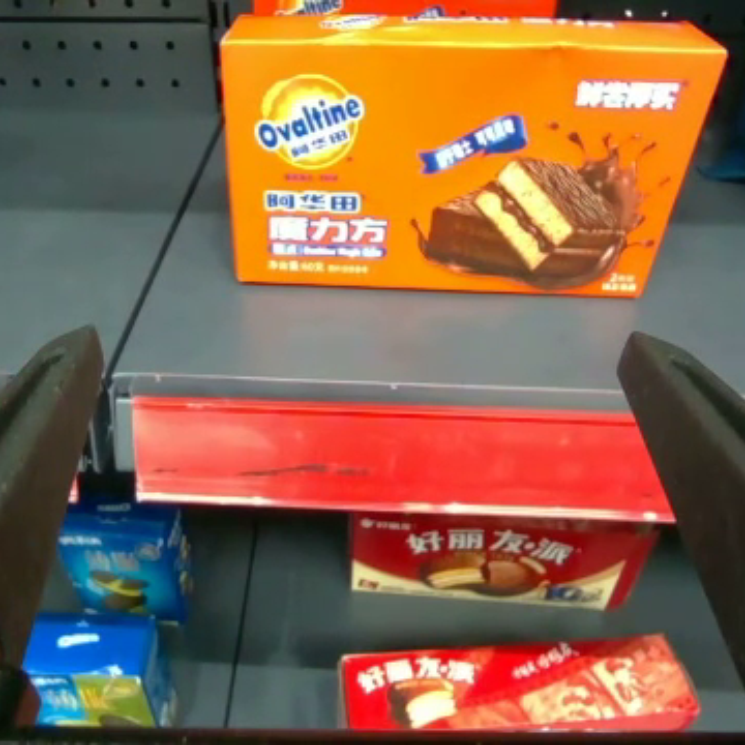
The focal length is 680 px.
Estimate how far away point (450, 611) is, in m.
0.65
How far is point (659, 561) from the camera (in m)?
0.67
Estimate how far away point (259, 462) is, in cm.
25.9
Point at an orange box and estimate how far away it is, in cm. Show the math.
Location: (472, 154)
Endpoints: (227, 147), (688, 161)
Apparent size = √((688 - 227)² + (161 - 147)²) = 461 px
True size ≈ 18.1 cm
Distance from the camera = focal length · true size / apparent size = 680 · 18.1 / 461 = 26.7 cm
